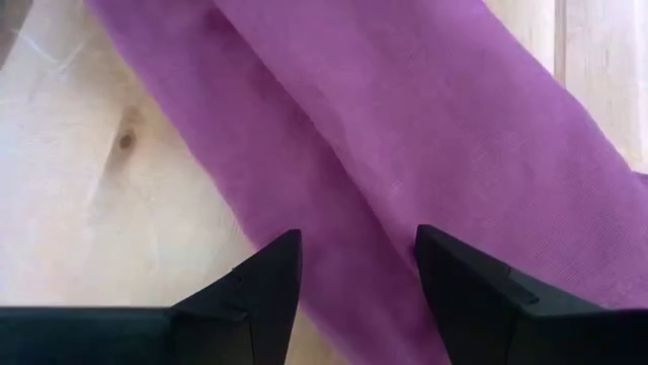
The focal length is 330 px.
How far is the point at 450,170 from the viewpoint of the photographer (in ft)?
0.40

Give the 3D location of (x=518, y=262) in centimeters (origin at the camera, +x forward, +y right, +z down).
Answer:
(11.5, 6.8, 2.7)

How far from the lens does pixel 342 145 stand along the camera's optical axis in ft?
0.41

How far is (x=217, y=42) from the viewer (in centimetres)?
13.5

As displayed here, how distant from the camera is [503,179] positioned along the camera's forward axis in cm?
12.2

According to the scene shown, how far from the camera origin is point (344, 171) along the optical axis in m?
0.13

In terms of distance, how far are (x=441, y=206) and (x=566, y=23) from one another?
0.405 feet

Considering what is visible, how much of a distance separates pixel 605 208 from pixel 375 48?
10.6 centimetres

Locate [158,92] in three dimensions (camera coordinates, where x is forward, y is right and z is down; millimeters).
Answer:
(127, -65, -36)

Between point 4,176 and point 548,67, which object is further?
point 548,67

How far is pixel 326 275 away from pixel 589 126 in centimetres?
11.5

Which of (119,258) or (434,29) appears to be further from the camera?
(434,29)

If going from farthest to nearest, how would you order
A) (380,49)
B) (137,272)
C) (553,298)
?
(380,49), (137,272), (553,298)

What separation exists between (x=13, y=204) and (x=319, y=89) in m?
0.12

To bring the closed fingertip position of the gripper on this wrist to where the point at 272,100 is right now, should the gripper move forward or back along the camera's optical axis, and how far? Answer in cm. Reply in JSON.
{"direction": "forward", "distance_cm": 2.4}

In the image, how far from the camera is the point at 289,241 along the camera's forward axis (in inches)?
3.53

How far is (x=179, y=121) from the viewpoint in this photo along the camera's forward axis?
0.413ft

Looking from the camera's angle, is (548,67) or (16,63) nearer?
(16,63)

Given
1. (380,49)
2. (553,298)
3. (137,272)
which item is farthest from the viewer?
(380,49)

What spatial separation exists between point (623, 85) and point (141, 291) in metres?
0.23

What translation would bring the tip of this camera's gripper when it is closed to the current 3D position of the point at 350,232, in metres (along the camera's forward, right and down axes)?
(0.009, -0.001, -0.002)

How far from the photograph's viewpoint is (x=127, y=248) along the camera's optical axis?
115mm

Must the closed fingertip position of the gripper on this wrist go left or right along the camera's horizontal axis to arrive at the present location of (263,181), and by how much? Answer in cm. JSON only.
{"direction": "left", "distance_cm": 3.4}

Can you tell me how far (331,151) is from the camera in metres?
0.13

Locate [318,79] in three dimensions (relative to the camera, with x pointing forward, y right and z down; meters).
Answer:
(0.130, -0.003, -0.042)

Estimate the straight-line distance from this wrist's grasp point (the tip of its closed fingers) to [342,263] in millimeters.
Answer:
11

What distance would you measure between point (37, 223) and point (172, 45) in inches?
3.23
